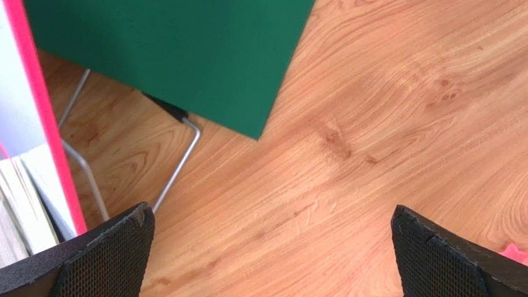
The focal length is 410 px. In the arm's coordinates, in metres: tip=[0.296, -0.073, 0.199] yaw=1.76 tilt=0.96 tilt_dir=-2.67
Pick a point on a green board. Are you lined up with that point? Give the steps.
Green board: pixel (170, 5)
Going straight down, the gripper lands at: (363, 190)
Error right in the picture ~ -0.158 m
Error up in the picture ~ 0.155 m
Picture right, in the arm's axes = (cos(yaw), sin(yaw)) = (cos(1.76), sin(1.76)) = (-0.188, 0.982)
Picture up, in the arm's axes = (-sin(yaw), cos(yaw)) = (-0.982, -0.188)
Move = error right * picture right + error up * picture up = -0.158 * (-0.188, 0.982) + 0.155 * (-0.982, -0.188) = (-0.123, -0.184) m
New position = tip + move = (0.296, -0.073) + (-0.123, -0.184) = (0.173, -0.257) m
Distance to move = sqrt((-0.123)**2 + (-0.184)**2) = 0.221 m
Lined up (within 0.02 m)? 0.221 >= 0.02, so no
